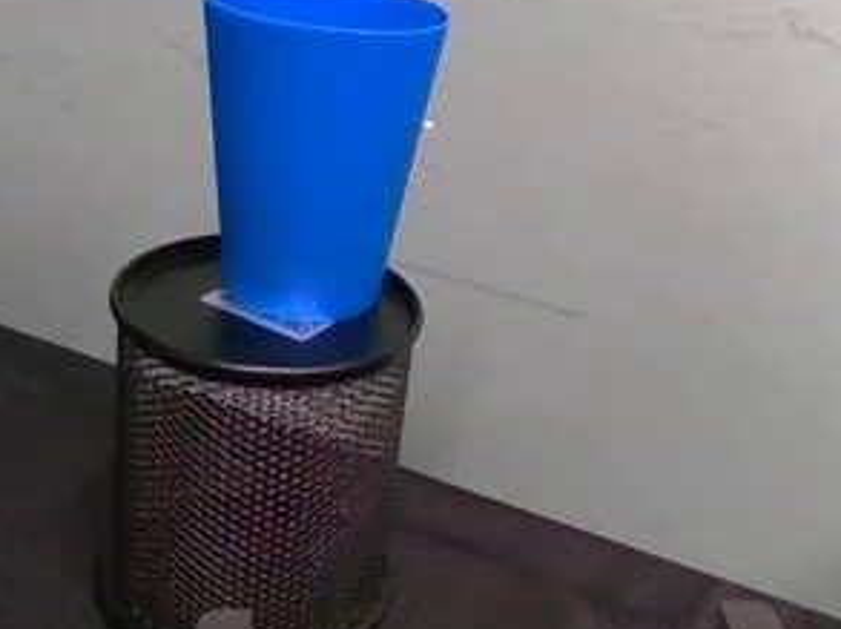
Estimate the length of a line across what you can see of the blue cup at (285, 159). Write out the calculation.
Physical size ≈ 5.1 cm
Edge pixels: (213, 159), (414, 159)
Apparent size = 414 - 213 = 201 px
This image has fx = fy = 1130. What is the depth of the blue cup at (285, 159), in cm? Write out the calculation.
Distance from the camera = focal length * physical size / apparent size = 1130 * 5.1 / 201 = 28.7 cm
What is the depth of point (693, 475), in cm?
65.4
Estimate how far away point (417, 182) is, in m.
0.67
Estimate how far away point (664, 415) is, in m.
0.65
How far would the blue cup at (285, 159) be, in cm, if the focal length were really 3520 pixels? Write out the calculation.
Distance from the camera = focal length * physical size / apparent size = 3520 * 5.1 / 201 = 89.3 cm
